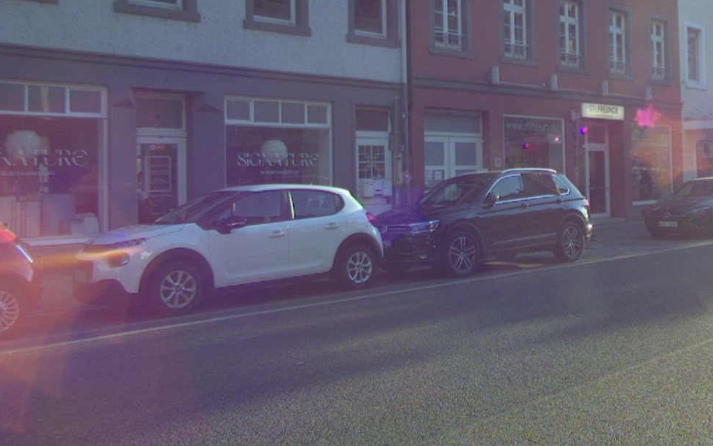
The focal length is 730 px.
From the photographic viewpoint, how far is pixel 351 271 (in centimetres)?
1011

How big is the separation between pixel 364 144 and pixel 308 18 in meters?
2.85

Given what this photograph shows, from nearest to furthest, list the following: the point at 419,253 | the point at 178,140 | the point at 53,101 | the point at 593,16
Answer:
the point at 419,253 → the point at 53,101 → the point at 178,140 → the point at 593,16

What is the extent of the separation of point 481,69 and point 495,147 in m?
1.93

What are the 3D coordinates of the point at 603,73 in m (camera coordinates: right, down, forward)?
(7.27, -4.25, 20.49)

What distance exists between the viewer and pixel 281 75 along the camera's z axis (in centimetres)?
1424

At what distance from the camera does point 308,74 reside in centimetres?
1467

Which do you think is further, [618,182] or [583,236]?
[618,182]

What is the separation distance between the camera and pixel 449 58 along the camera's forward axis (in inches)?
665

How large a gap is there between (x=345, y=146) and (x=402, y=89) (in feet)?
6.45

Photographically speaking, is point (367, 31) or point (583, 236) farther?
point (367, 31)

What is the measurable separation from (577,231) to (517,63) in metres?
7.01

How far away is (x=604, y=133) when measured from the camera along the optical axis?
82.9 ft

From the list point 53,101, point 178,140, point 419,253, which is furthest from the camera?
point 178,140

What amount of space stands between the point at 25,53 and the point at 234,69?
3414 millimetres

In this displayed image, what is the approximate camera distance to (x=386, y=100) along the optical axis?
51.9 feet

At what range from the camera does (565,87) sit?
63.6 ft

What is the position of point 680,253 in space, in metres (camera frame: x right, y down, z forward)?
(6.21, 0.60, 13.39)

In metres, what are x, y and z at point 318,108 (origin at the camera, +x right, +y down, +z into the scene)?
(-0.76, -2.29, 15.02)

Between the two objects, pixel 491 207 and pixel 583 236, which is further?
pixel 583 236

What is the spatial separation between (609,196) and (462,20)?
790 centimetres

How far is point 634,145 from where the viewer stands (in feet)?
75.7

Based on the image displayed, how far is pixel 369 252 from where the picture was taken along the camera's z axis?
10.4 meters
